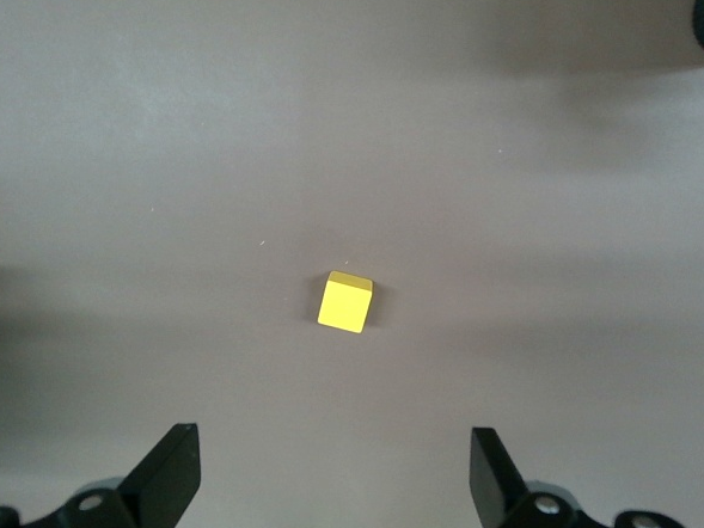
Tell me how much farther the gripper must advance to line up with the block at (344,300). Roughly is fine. It's 34 centimeters.
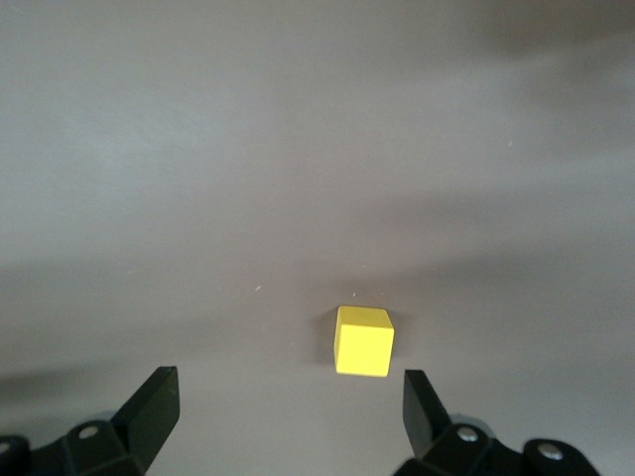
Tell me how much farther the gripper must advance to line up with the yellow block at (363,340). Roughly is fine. It's 19 centimeters.
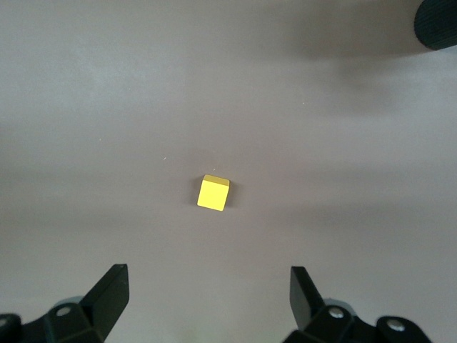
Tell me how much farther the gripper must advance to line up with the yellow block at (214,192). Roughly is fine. It's 34 centimeters.
